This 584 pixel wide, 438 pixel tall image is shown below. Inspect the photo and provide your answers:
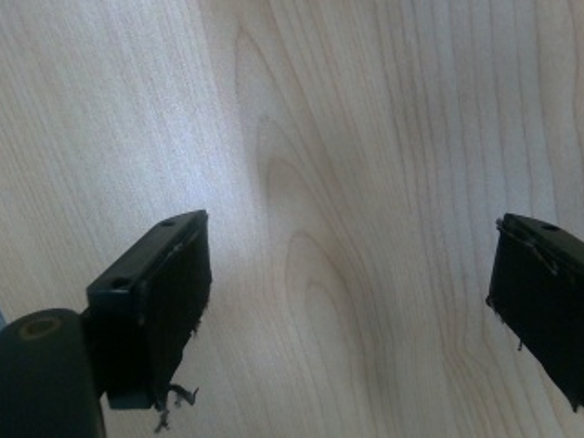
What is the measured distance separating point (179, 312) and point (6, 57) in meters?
0.124

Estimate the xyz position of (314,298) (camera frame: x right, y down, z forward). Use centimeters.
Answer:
(0.9, 3.2, 16.2)

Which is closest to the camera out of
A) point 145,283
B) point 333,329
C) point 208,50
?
point 145,283

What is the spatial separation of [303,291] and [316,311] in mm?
10

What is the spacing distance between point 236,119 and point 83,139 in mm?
57

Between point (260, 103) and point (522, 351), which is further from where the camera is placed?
point (522, 351)

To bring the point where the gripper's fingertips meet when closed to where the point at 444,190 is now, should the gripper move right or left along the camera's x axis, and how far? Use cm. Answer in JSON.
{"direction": "right", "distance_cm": 4.4}

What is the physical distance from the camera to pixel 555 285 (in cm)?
7.6

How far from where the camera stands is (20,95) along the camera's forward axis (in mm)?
146

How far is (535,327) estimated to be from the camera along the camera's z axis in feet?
0.271

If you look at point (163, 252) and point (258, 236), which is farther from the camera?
point (258, 236)

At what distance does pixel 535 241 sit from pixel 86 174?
5.85 inches

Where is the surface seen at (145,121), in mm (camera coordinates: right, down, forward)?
(-53, -36, 147)

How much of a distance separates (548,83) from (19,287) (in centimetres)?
21.9

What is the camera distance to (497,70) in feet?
0.455

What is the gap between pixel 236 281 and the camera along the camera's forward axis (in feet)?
0.529

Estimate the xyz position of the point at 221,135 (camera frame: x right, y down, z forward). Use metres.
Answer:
(-0.026, -0.031, 0.147)

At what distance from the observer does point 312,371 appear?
170mm

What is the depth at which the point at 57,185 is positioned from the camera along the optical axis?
15.4 cm

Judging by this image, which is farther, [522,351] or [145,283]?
[522,351]

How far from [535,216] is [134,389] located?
15.1 cm

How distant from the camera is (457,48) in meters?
0.138

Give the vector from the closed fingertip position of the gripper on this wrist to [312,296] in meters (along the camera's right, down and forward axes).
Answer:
(-0.006, 0.025, 0.050)

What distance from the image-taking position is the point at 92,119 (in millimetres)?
148

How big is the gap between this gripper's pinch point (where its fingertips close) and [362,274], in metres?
0.052

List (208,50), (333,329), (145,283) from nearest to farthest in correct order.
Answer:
(145,283) → (208,50) → (333,329)

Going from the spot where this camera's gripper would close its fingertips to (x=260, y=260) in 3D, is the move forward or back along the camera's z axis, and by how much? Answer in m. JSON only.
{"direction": "forward", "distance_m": 0.047}
